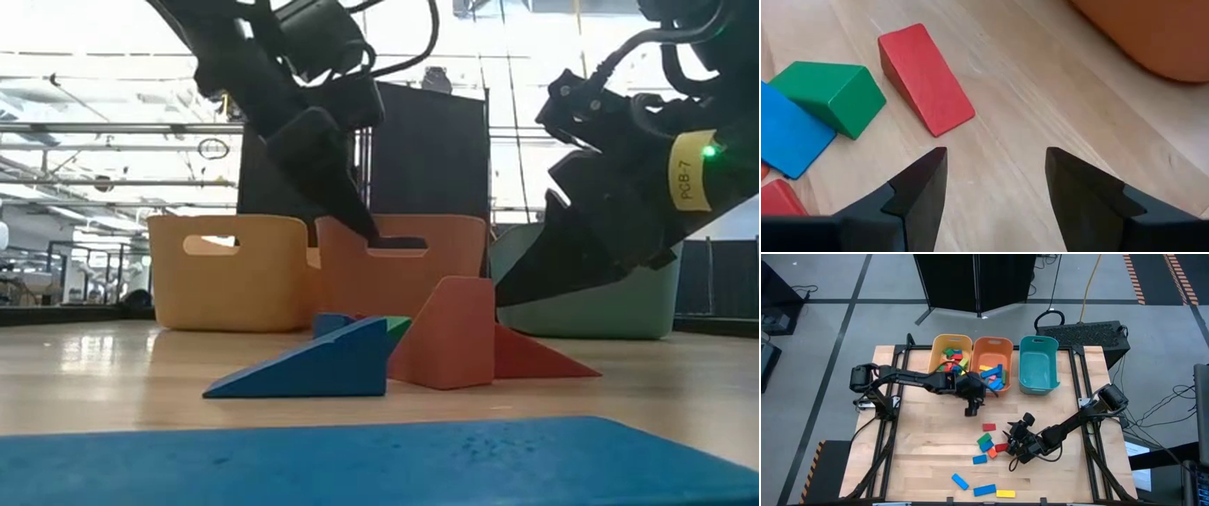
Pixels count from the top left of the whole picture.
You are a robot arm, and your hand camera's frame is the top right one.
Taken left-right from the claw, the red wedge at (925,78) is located 3.6 centimetres to the left.
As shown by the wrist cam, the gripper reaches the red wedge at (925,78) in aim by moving up.
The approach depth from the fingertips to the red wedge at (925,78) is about 6.1 centimetres.
